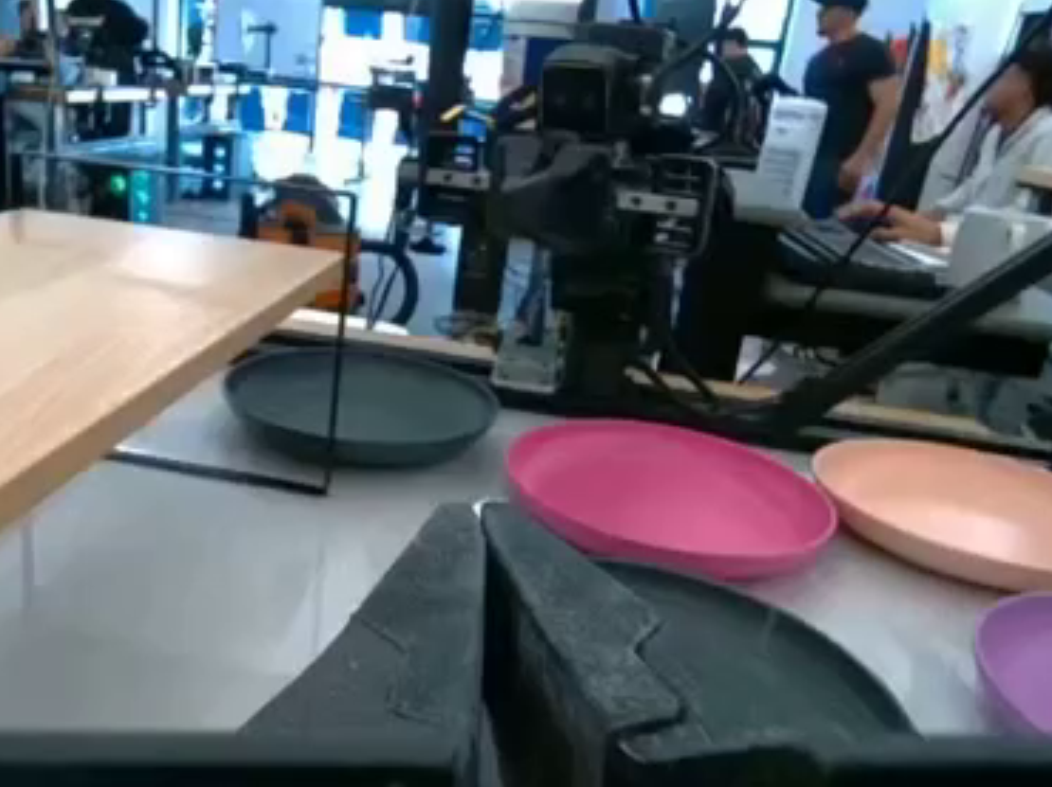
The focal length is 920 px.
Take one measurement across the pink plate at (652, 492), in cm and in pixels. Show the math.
Real size ≈ 19.0 cm
Opposite edges: (510, 468), (834, 528)
Apparent size = sqrt((834 - 510)^2 + (528 - 468)^2) = 330 px
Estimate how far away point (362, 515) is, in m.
0.545
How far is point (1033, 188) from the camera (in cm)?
279.5
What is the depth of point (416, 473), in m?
0.608
